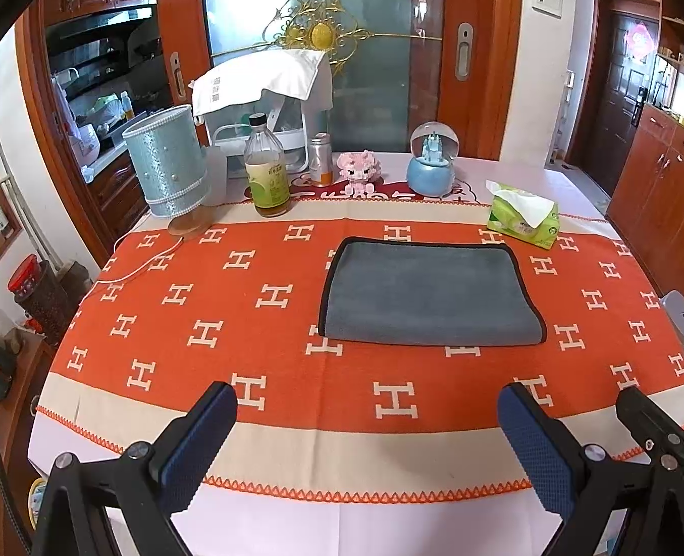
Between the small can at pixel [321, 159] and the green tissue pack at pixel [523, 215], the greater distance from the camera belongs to the small can.
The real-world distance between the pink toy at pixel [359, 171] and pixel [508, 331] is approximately 42.3 centimeters.
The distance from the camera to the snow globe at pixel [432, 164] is 58.0 centimeters.
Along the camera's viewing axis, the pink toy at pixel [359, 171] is 61.2 centimeters out.
